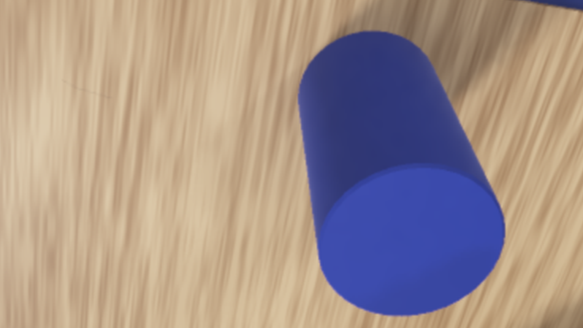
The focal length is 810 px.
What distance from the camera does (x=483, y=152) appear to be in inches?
9.38

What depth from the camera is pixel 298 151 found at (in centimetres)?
23.5

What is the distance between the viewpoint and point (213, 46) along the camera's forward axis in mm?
217

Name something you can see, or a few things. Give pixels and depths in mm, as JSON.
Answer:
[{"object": "cylinder", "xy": [393, 179], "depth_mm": 158}]

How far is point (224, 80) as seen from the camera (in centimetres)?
22.2

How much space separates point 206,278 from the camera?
0.841ft

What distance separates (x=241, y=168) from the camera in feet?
0.776

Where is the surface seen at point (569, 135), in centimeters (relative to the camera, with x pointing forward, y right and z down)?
(23.7, 8.2, -0.8)

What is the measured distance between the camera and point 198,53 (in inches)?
8.56

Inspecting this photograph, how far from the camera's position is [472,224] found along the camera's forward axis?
0.165m
